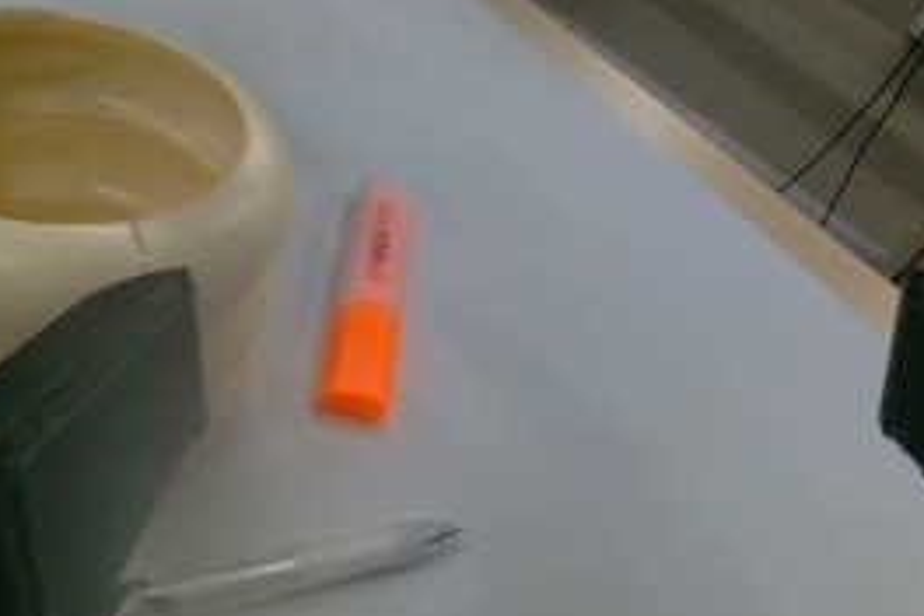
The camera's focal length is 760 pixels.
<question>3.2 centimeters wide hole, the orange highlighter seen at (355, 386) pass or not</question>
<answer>Yes.</answer>
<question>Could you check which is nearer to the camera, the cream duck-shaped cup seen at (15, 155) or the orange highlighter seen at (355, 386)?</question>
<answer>The cream duck-shaped cup.</answer>
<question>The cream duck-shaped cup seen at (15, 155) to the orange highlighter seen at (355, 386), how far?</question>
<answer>Approximately 11.9 centimeters.</answer>
